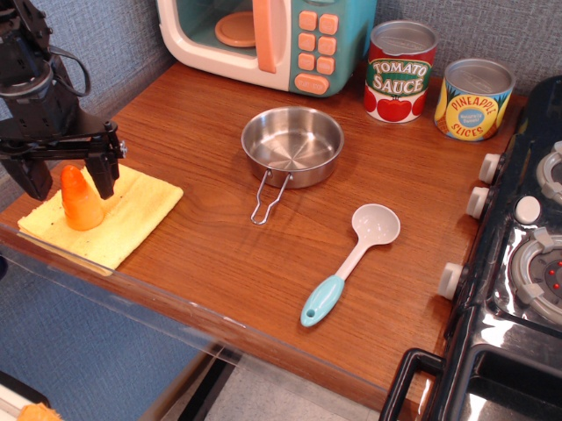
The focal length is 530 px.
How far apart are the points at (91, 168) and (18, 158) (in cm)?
5.6
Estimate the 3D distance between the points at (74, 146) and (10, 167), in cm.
5.0
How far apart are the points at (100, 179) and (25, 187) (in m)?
0.064
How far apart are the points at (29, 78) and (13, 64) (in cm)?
1.3
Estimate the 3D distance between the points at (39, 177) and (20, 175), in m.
0.021
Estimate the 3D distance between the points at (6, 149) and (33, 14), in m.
0.108
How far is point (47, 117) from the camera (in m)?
0.367
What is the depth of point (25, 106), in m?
0.360
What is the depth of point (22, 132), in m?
0.377
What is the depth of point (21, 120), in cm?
36.9
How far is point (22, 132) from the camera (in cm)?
37.8
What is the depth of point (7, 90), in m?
0.343
